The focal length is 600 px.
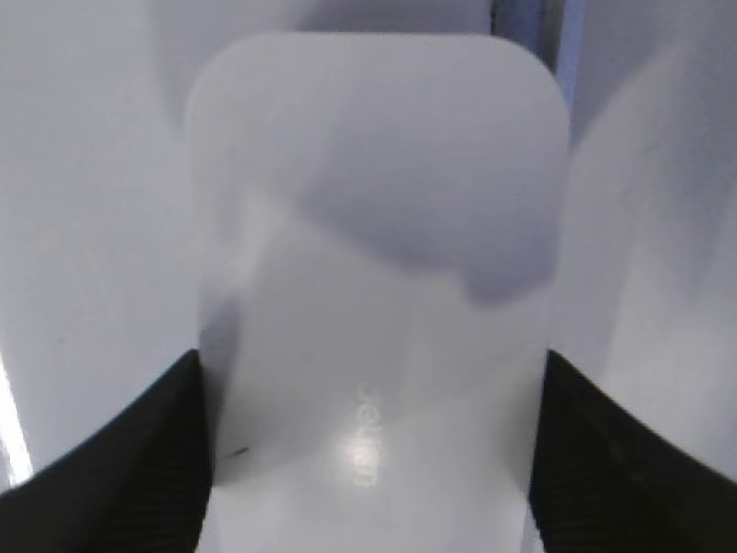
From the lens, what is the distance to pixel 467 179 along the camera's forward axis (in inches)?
3.76

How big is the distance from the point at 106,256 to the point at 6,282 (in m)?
0.03

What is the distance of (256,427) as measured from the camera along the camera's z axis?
0.359 feet

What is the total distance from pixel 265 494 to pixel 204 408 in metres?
0.02

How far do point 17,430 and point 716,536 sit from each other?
0.536 ft

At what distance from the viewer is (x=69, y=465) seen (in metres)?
0.08

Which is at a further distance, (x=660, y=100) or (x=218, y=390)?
(x=660, y=100)

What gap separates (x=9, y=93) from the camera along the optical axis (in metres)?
0.12

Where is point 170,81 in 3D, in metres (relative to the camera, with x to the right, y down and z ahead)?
(-0.041, -0.041, 0.126)

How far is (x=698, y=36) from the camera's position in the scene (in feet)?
0.42

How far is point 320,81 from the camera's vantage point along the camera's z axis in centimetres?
9.2

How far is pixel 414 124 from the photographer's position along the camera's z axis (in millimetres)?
94

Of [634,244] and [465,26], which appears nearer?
[465,26]

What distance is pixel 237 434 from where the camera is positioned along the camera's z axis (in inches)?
4.34

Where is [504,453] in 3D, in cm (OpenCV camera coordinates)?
(2.5, 3.2, 11.0)

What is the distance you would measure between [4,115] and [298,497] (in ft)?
0.33

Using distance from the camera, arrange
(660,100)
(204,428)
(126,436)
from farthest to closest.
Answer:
(660,100)
(204,428)
(126,436)

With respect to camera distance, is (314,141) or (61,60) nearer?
(314,141)

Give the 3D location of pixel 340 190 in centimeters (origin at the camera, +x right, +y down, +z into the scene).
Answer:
(-0.5, -1.4, 9.6)

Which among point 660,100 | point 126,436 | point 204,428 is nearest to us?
point 126,436

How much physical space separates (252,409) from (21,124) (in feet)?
0.26

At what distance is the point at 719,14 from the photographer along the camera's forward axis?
12.8 centimetres

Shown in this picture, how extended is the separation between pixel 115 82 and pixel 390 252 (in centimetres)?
7.2
